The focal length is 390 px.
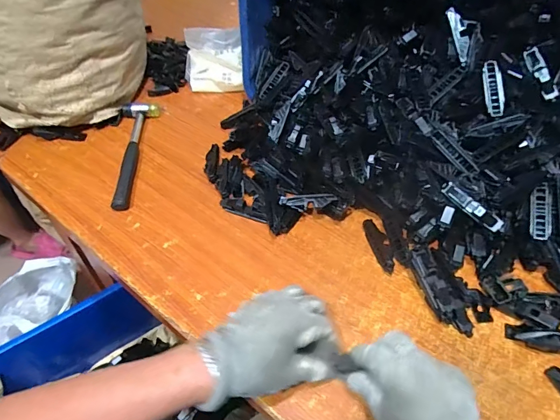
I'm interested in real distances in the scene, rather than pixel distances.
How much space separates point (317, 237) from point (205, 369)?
0.798ft

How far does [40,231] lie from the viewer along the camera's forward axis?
1.159m

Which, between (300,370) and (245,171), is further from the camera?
(245,171)

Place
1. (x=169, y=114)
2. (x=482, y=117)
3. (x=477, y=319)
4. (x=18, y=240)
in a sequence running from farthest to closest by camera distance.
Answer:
(x=18, y=240)
(x=169, y=114)
(x=482, y=117)
(x=477, y=319)

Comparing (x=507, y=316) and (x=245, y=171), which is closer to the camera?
(x=507, y=316)

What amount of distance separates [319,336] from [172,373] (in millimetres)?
137

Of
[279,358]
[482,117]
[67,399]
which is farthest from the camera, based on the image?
[482,117]

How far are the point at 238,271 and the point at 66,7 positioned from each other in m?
0.447

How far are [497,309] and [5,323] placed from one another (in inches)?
36.97

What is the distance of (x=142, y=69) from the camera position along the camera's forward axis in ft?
2.344

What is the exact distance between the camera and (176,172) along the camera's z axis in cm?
60.0

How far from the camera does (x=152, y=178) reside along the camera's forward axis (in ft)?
1.931

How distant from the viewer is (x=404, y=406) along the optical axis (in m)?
0.312

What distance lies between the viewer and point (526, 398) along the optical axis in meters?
0.388

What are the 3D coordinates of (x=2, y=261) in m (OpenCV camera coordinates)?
(-0.843, 0.156, 1.167)

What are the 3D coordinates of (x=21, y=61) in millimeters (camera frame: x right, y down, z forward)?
(-370, -213, 552)

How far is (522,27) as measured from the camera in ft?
1.833

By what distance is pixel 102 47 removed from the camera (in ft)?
1.987

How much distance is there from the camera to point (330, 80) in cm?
60.8

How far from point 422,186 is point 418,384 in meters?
0.256

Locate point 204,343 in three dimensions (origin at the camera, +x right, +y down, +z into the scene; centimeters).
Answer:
(-6.8, 11.9, 34.7)

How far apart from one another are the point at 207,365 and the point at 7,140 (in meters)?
0.548

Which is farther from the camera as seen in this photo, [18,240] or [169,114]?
[18,240]
